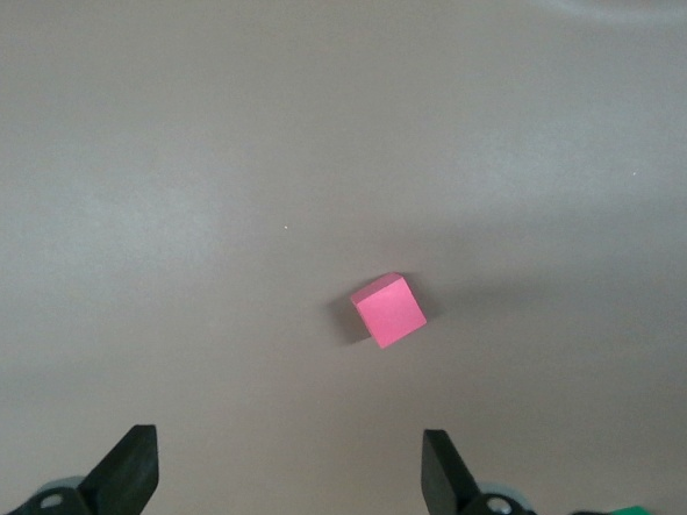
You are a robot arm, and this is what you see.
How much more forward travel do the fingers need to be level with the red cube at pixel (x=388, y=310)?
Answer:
Approximately 13.2 inches
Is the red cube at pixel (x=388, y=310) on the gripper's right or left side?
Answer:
Right
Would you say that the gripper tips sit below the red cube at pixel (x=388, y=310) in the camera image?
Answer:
Yes
